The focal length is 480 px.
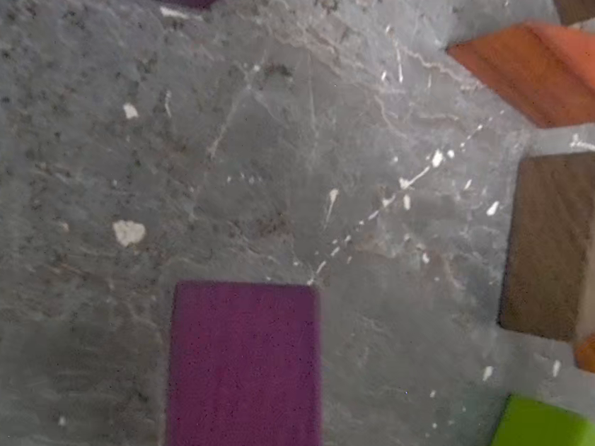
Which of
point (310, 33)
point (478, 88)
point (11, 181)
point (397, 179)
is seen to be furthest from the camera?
point (478, 88)

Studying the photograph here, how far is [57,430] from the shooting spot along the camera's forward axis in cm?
10.3

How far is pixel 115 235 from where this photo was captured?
11.0cm

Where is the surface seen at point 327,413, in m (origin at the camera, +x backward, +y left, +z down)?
(-0.149, -0.009, 0.057)

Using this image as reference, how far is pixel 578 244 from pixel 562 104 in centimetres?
4.8

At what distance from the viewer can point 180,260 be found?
4.71 inches

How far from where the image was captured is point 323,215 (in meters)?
0.146

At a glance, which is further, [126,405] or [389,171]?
[389,171]

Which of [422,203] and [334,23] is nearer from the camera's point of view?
[334,23]

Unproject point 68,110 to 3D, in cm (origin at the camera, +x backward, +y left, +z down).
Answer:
(-10.4, 5.2, -2.3)

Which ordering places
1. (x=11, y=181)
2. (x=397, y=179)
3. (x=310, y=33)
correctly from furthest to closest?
1. (x=397, y=179)
2. (x=310, y=33)
3. (x=11, y=181)

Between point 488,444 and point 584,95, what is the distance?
0.129 meters

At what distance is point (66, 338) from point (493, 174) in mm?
161

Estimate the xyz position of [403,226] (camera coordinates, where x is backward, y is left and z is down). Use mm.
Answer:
(-166, -35, 2)

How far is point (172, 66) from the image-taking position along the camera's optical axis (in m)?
0.117

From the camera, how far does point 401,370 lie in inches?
6.60

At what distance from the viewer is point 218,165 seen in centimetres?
12.5

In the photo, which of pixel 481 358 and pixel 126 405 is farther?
pixel 481 358

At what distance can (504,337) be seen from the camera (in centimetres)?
20.2

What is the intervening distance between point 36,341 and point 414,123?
0.130m

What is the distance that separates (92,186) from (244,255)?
1.71 inches

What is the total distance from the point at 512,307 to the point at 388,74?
0.101m

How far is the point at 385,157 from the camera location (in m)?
0.160
